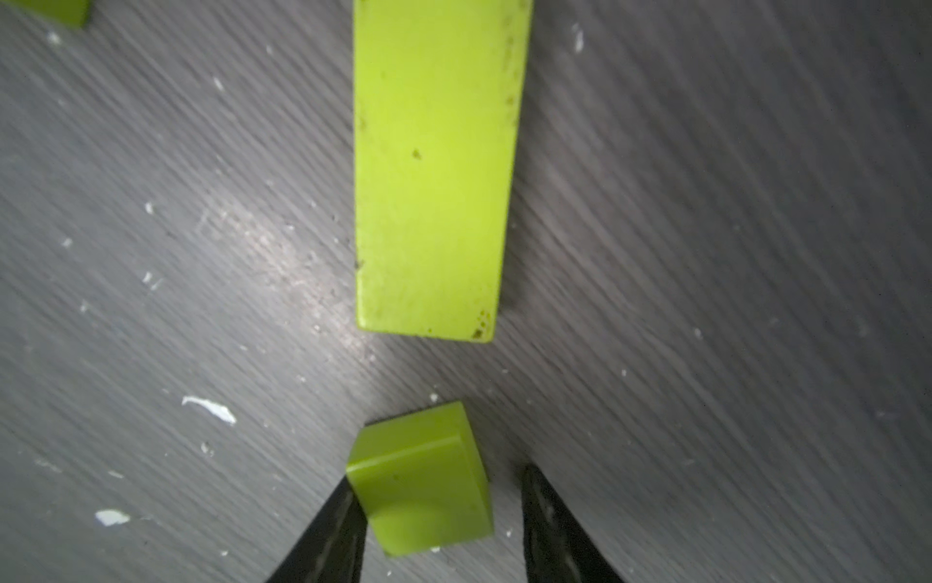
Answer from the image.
Operator: What's the left-right separation from the fingertips to the small lime block at 421,484? Measure in centimeters.
Robot: Left: 0.8 cm
